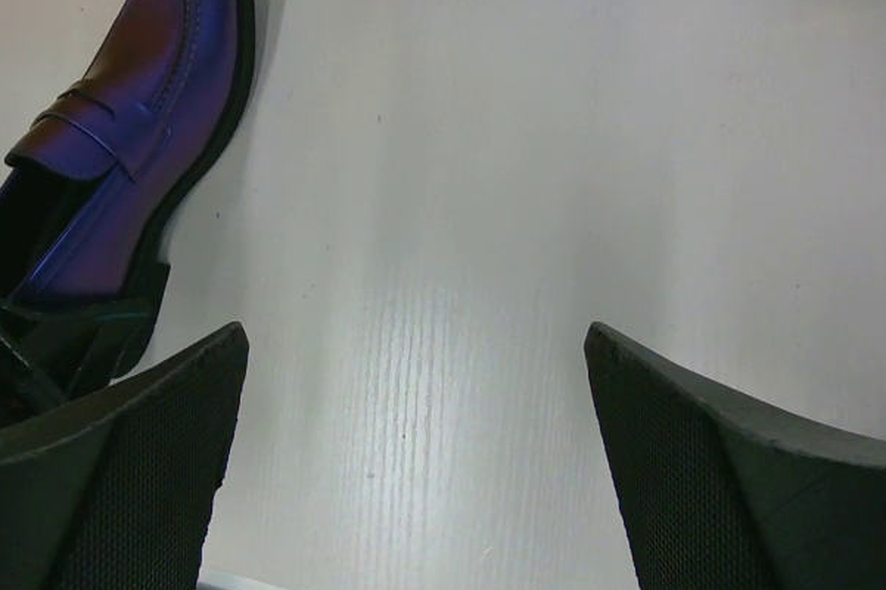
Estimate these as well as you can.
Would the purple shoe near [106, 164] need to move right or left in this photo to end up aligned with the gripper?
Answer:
right
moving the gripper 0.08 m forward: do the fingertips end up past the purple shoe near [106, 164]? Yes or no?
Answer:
no
